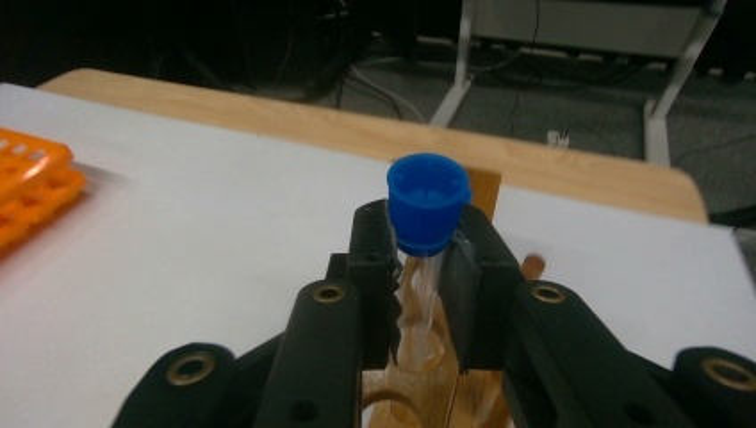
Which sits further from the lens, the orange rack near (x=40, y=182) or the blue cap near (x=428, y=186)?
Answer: The orange rack.
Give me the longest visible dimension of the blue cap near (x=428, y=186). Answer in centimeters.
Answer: 1.9 centimeters.
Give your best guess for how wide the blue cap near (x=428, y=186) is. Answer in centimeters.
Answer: 1.3 centimeters.
